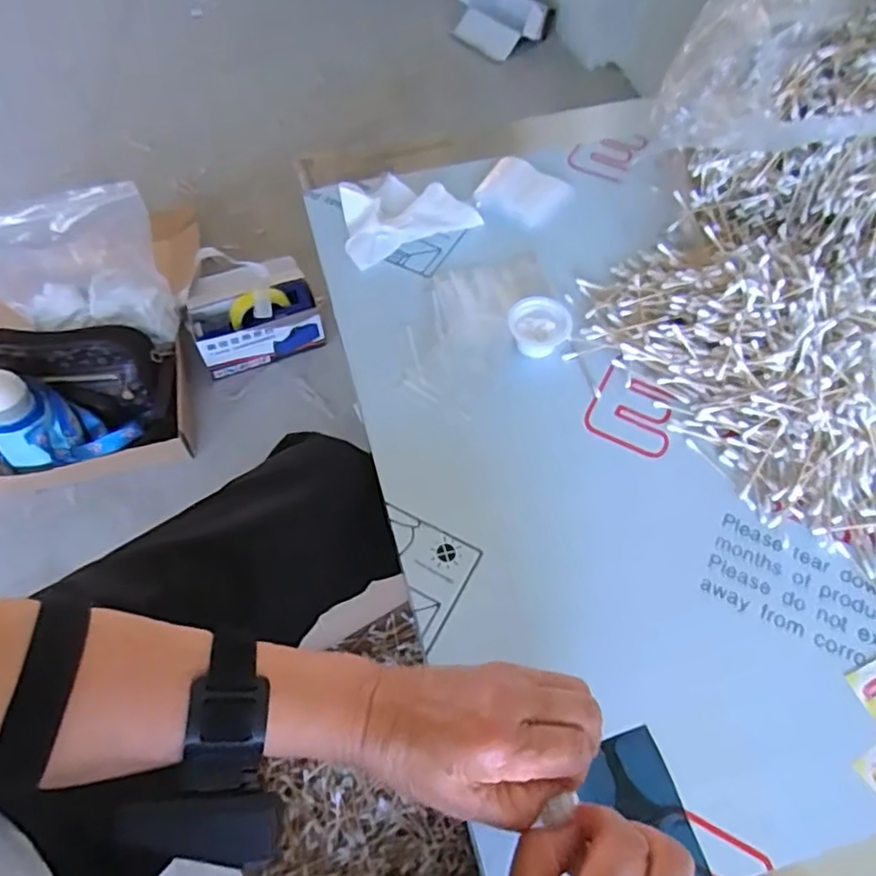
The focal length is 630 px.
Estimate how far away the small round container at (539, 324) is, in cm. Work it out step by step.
Endpoints: (508, 326), (572, 326)
Physical size ≈ 5.7 cm
Size in the image = 572 - 508 = 64 px
Depth = focal length · physical size / size in the image = 630 · 5.7 / 64 = 56.1 cm
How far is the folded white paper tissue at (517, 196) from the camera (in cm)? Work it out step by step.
Endpoints: (486, 176), (555, 213)
Physical size ≈ 8.3 cm
Size in the image = √((555 - 486)² + (213 - 176)²) = 78 px
Depth = focal length · physical size / size in the image = 630 · 8.3 / 78 = 67.0 cm
